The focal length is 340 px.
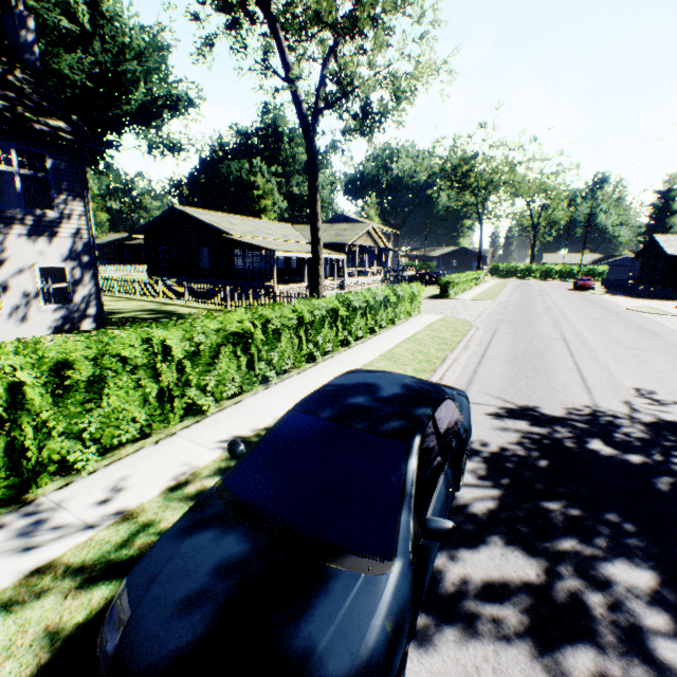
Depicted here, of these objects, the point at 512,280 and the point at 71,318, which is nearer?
the point at 71,318

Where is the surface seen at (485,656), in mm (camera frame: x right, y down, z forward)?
(1183, 2568, 2734)

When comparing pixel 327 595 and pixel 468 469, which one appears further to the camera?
pixel 468 469

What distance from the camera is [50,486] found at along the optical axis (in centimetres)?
438

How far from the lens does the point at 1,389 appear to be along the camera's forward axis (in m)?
3.74

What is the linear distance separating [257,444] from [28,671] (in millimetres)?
2180

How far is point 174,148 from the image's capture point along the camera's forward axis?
4684 centimetres

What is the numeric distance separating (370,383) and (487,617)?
240 cm

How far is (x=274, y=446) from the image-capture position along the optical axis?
10.4ft

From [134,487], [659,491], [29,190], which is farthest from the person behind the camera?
[29,190]

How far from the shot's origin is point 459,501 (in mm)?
4488

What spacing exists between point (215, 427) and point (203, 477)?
1433mm

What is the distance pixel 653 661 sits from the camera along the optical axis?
2729 millimetres

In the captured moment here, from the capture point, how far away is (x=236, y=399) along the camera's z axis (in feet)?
23.6

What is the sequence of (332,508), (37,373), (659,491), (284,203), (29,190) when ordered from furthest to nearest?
(284,203) → (29,190) → (659,491) → (37,373) → (332,508)

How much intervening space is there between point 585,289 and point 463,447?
47.8 metres

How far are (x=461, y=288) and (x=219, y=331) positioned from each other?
30.2 meters

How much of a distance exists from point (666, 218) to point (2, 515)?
113 m

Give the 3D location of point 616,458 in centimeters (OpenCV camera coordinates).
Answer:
(460, 199, 560)

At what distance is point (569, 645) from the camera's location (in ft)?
9.27

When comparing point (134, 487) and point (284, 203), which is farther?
point (284, 203)

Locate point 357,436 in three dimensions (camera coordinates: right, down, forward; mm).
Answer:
(169, 894, 3094)

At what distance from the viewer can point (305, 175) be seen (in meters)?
67.5
